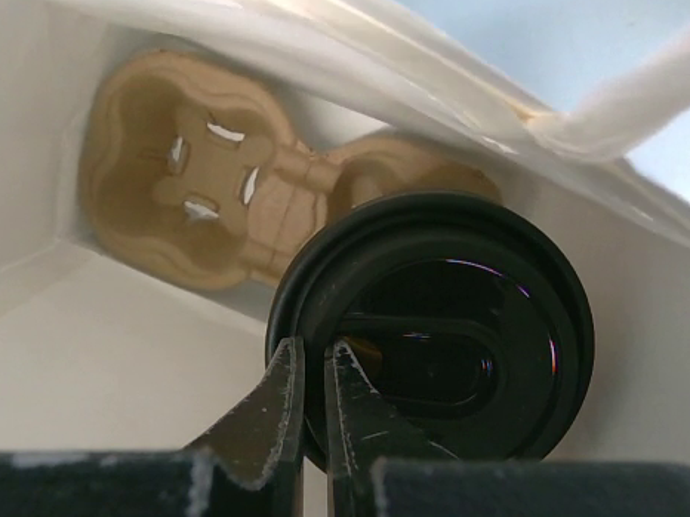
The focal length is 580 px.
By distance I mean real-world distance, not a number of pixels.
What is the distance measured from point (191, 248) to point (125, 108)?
0.245ft

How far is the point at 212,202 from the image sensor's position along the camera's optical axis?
1.024 ft

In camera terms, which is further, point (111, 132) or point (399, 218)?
point (111, 132)

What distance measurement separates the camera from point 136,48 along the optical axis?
0.891 feet

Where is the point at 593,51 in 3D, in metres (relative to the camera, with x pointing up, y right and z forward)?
(0.103, 0.123, 0.295)

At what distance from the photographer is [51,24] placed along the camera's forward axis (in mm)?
221

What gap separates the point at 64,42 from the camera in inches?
9.20

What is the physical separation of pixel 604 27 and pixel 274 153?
17.4cm

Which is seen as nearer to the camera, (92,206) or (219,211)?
(92,206)

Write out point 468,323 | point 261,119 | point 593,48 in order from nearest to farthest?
point 468,323
point 261,119
point 593,48

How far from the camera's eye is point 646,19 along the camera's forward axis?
0.953 ft

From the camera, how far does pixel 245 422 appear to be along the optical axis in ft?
0.285

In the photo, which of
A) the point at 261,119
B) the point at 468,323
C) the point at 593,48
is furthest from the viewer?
the point at 593,48

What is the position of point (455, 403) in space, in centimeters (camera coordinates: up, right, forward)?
(-3.9, 2.9, 15.4)

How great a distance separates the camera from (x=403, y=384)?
0.155 metres

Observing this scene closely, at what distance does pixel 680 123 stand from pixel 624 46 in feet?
0.160

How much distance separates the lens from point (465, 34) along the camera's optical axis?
0.298 metres

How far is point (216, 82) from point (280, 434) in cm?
21.5

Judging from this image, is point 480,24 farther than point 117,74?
Yes

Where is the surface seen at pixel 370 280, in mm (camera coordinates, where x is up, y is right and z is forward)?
(-6, 6, 145)

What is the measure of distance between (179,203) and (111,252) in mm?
46

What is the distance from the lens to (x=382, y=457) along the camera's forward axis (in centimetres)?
7.3

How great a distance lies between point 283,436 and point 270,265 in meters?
0.208
